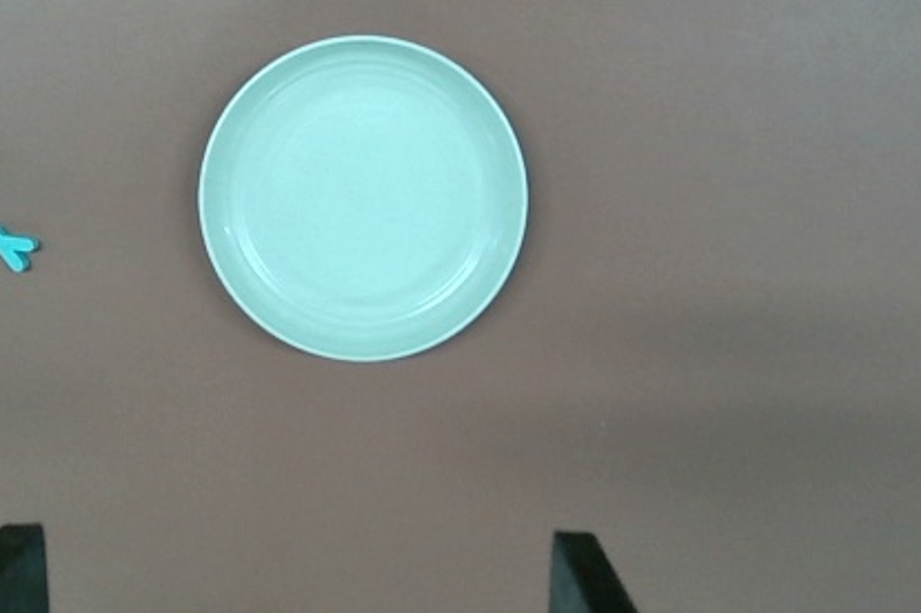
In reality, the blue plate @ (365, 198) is 19.8 centimetres wide.
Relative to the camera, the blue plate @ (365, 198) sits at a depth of 53.9 centimetres.
